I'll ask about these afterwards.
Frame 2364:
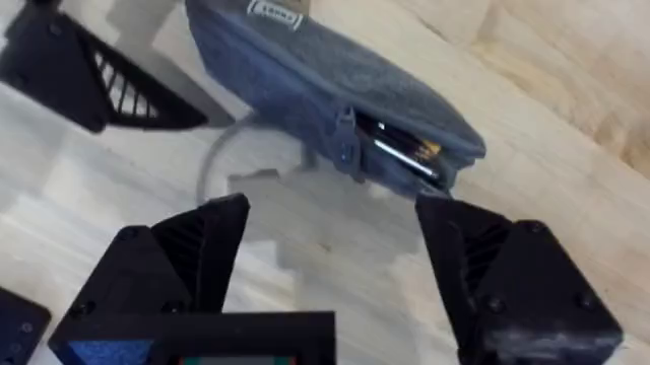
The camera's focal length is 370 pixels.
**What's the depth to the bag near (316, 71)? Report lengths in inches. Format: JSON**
{"answer_in": 8.7}

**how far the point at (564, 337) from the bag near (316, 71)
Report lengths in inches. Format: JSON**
{"answer_in": 7.0}

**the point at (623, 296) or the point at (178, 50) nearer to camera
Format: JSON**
{"answer": "point at (178, 50)"}

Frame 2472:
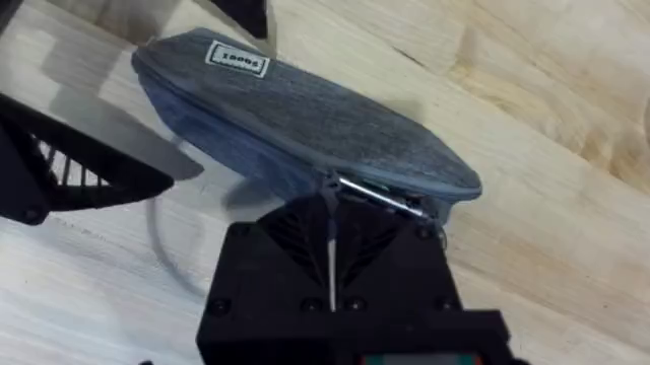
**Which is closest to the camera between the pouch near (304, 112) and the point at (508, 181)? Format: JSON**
{"answer": "pouch near (304, 112)"}

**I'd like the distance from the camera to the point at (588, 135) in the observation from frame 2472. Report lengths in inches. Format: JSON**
{"answer_in": 13.1}

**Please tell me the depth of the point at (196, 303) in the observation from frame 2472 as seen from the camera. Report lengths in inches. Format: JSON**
{"answer_in": 11.5}

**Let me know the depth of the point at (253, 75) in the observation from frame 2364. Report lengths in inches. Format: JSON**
{"answer_in": 9.5}

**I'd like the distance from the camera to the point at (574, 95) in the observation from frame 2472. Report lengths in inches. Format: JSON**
{"answer_in": 12.8}

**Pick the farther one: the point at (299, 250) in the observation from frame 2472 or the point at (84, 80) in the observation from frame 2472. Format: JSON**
{"answer": "point at (84, 80) in the observation from frame 2472"}

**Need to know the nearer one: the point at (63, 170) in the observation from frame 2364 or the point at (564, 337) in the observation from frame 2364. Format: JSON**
{"answer": "point at (564, 337) in the observation from frame 2364"}

